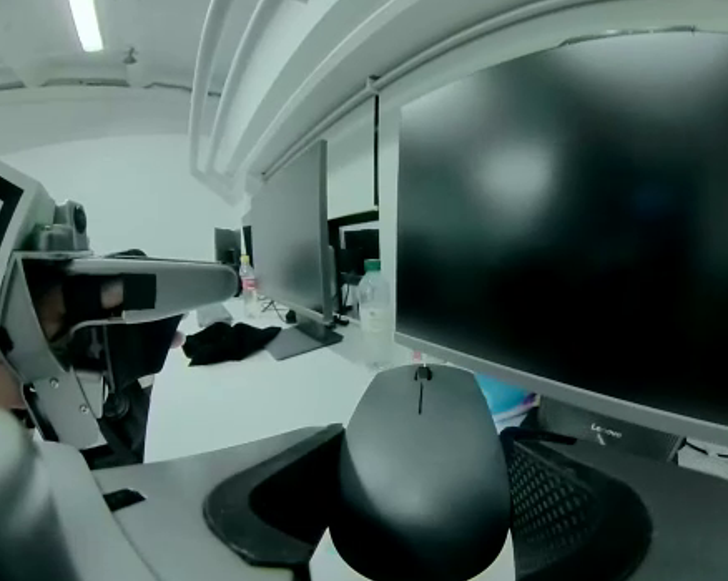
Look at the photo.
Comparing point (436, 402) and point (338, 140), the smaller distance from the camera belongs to point (436, 402).
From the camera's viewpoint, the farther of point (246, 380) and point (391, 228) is point (391, 228).
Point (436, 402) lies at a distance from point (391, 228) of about 98.2 cm.
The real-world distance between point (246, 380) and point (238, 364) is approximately 9.7 cm.
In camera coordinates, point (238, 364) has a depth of 56.7 cm.
